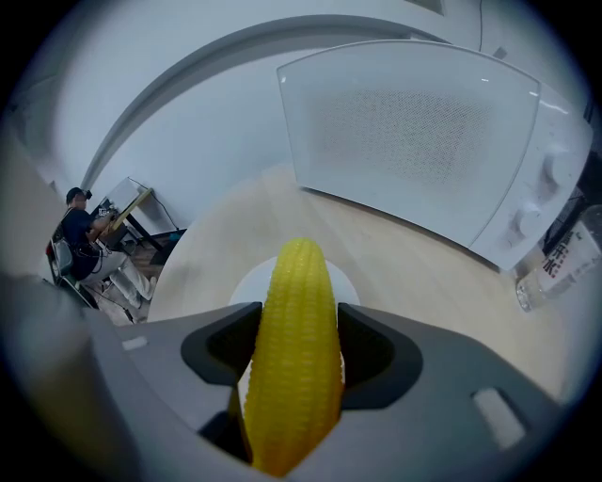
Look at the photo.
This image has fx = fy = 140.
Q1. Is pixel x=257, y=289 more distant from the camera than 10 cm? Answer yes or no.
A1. yes

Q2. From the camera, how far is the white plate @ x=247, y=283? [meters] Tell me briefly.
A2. Along the camera's viewing axis, the white plate @ x=247, y=283 is 0.187 m out.

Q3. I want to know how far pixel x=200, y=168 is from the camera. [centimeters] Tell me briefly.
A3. The distance between the lens and pixel x=200, y=168 is 103.0 cm.

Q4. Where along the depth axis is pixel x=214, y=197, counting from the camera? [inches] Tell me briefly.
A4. The z-distance from the camera to pixel x=214, y=197 is 49.4 in.

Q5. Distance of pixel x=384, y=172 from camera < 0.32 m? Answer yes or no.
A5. yes

